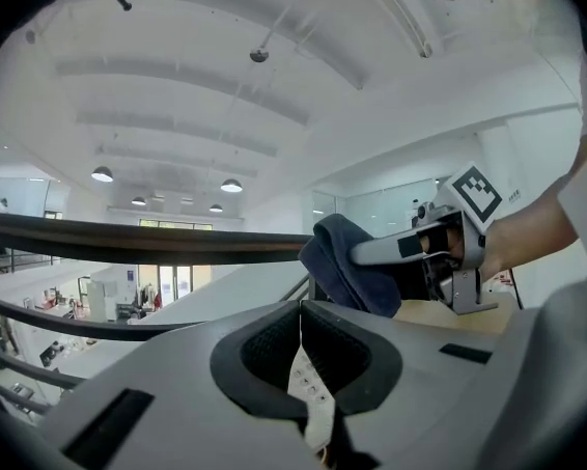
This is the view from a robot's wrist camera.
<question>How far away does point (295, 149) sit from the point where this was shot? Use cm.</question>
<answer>The camera is 443.6cm from point (295, 149).</answer>
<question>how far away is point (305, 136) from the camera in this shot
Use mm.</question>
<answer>Somewhere near 4003mm.</answer>
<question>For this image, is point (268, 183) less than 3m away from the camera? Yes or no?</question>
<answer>No</answer>
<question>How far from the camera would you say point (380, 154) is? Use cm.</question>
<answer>I'd estimate 231.8cm.</answer>
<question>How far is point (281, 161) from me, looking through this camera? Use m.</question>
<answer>5.086m, roughly.</answer>
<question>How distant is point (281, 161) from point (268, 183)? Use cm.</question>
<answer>approx 112.5cm</answer>
